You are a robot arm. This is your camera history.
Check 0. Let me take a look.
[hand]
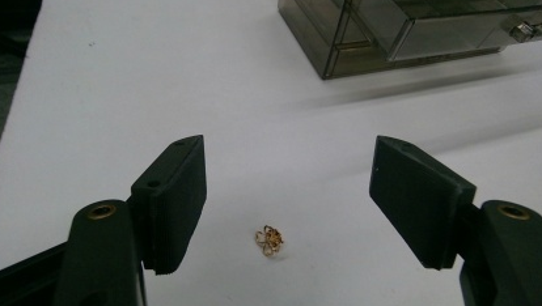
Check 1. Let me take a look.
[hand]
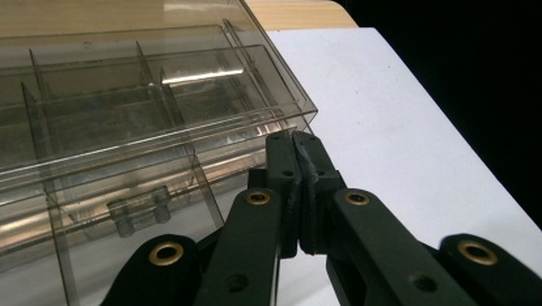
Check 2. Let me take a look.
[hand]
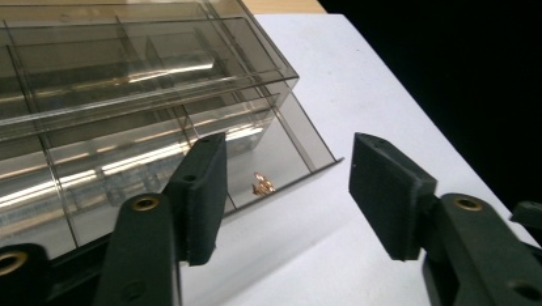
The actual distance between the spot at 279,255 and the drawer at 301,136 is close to 10.2 cm.
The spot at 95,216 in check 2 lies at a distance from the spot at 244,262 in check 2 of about 11.1 cm.
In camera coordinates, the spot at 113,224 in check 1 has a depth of 19.2 cm.
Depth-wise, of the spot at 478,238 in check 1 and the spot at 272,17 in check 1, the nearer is the spot at 478,238 in check 1.
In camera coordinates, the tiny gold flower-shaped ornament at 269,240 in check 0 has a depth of 17.7 cm.
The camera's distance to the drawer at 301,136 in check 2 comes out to 20.1 cm.
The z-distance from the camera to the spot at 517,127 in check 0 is 25.5 cm.
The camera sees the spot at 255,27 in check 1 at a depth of 21.6 cm.
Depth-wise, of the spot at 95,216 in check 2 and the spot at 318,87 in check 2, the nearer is the spot at 95,216 in check 2.
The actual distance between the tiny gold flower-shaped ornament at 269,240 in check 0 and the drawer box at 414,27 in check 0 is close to 15.6 cm.
